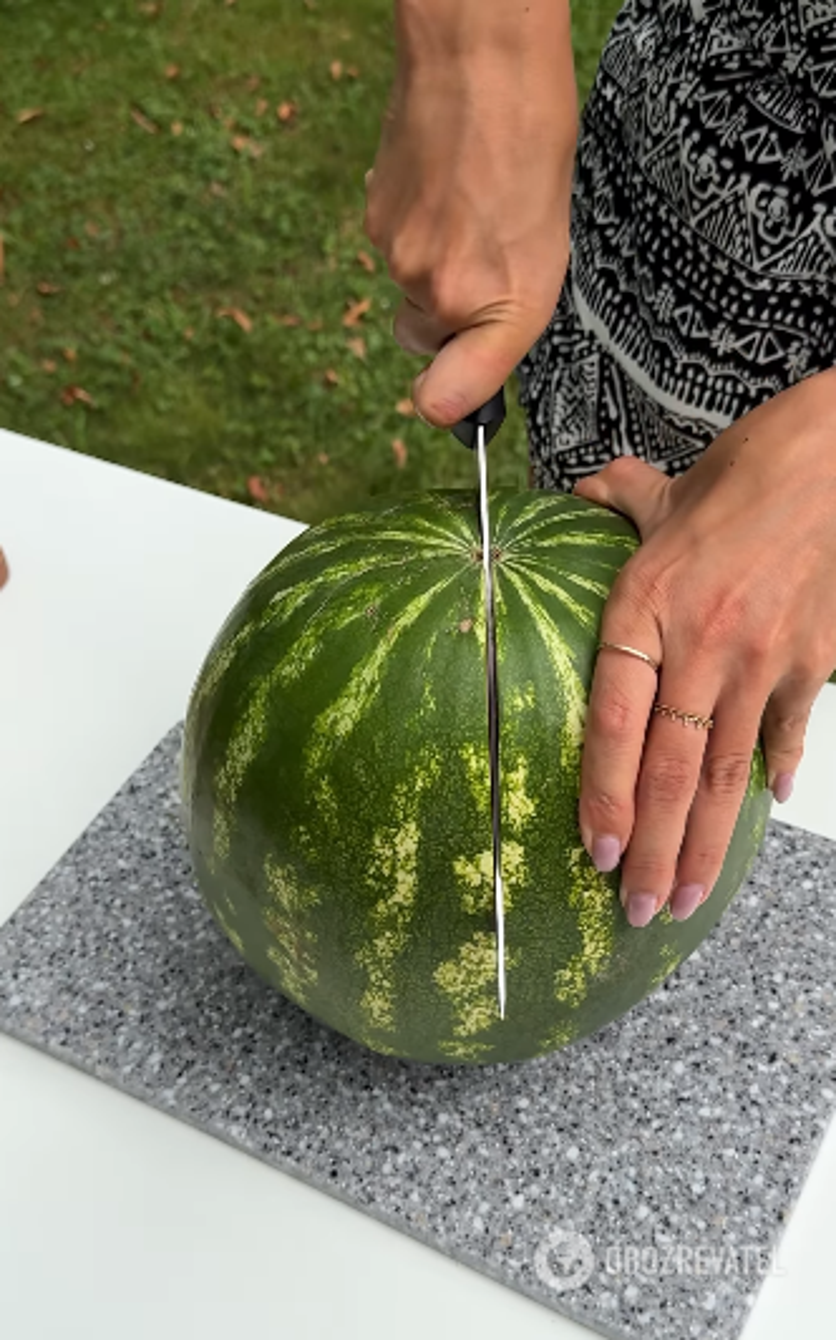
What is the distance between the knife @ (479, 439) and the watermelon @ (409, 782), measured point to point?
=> 130 mm
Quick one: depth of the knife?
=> 759 mm
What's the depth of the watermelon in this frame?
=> 700 mm
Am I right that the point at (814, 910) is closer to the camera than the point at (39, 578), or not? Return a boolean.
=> True
